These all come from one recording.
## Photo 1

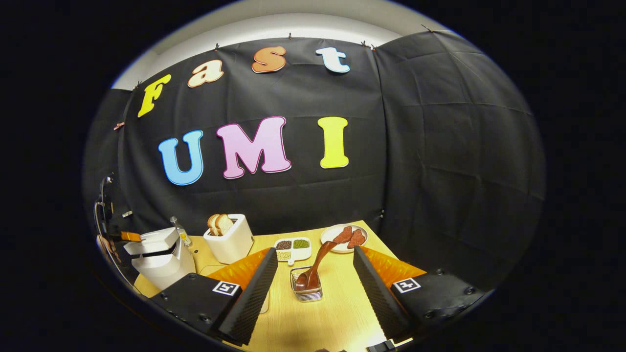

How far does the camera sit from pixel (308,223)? 86.7 cm
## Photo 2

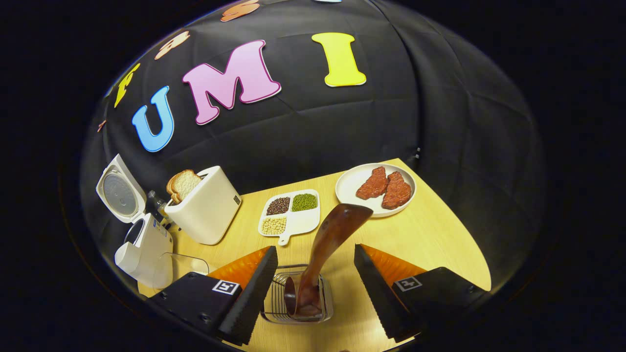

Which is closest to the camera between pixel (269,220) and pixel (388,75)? Pixel (269,220)
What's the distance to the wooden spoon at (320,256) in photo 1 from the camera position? 35.2 cm
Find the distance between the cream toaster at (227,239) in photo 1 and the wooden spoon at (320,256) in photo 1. 33.4 cm
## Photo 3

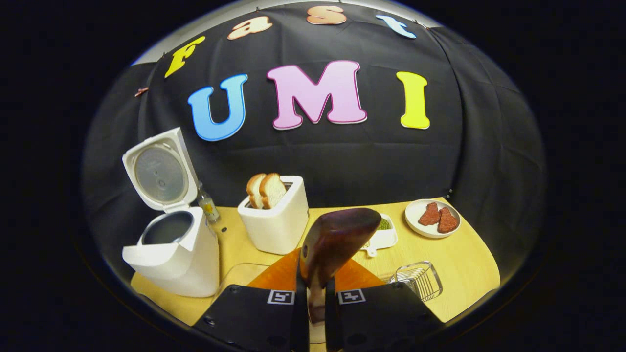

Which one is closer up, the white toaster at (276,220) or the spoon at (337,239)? The spoon
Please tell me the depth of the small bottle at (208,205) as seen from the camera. 48.4 cm
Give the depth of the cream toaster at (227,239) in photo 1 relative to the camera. 45.4 cm
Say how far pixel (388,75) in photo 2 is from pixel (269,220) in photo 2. 72.4 cm
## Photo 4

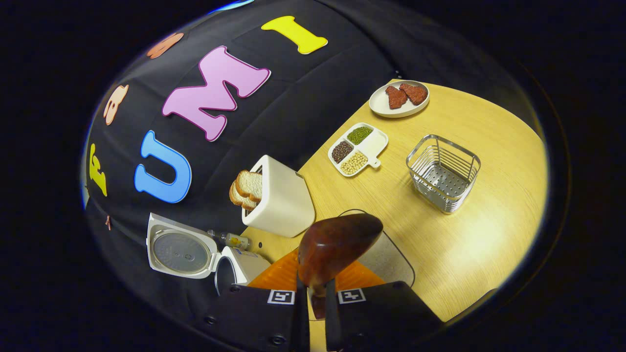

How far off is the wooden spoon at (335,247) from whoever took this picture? 6.2 cm
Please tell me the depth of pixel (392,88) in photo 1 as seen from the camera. 77.1 cm
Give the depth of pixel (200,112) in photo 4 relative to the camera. 40.7 cm
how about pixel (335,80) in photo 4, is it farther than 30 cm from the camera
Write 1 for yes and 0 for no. 1
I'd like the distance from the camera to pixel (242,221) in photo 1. 60.3 cm
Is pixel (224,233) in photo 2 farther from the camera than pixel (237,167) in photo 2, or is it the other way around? Pixel (237,167) in photo 2
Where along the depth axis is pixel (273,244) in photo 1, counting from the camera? 63.3 cm
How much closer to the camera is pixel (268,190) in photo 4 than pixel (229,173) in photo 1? 39.9 cm
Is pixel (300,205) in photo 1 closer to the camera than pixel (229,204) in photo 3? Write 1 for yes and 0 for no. 0
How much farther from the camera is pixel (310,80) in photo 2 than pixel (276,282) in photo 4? 36.7 cm
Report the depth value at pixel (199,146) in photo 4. 46.8 cm
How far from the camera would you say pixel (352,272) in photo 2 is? 21.5 cm
